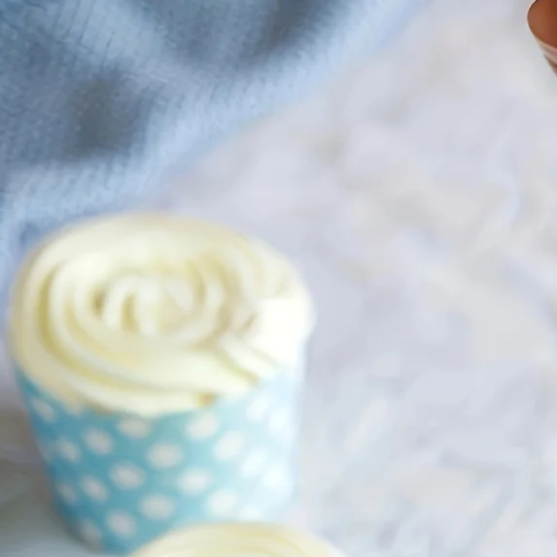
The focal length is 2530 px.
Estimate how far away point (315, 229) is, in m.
0.64
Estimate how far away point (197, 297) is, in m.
0.58
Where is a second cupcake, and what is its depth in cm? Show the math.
Location: (159, 373)
Endpoints: (136, 214), (181, 524)
Size in pixels = √((181 − 136)² + (524 − 214)²) = 313 px
Actual size ≈ 7.0 cm
Distance from the camera = focal length × actual size / size in pixels = 2530 × 7.0 / 313 = 56.6 cm
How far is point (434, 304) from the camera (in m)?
0.61
